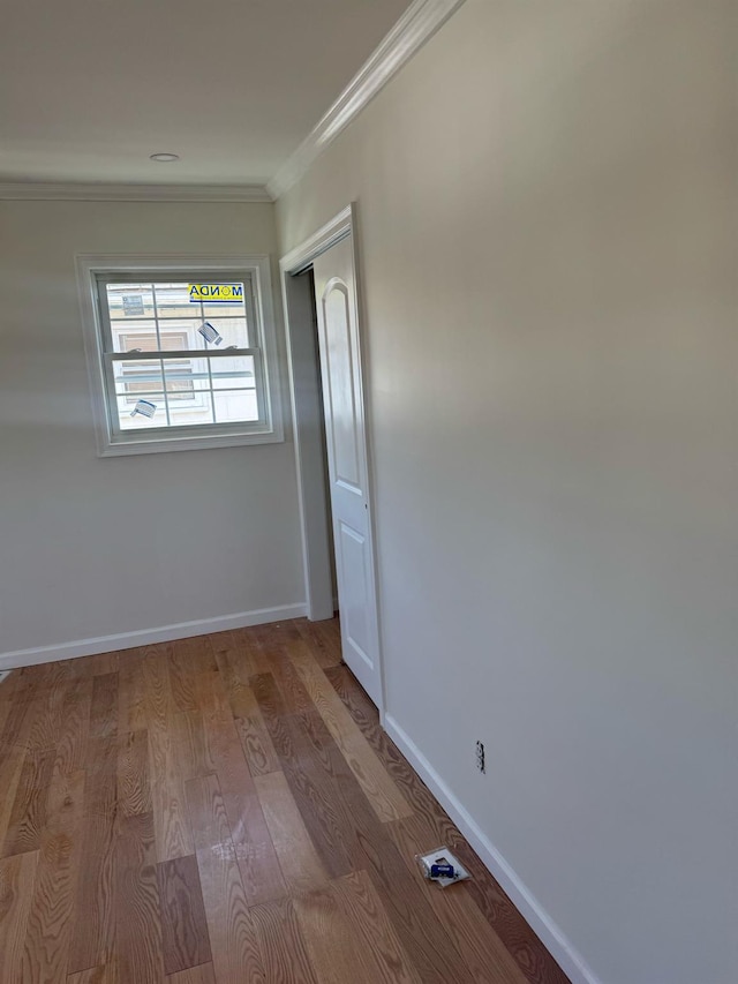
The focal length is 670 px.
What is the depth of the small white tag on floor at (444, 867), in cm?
210.3
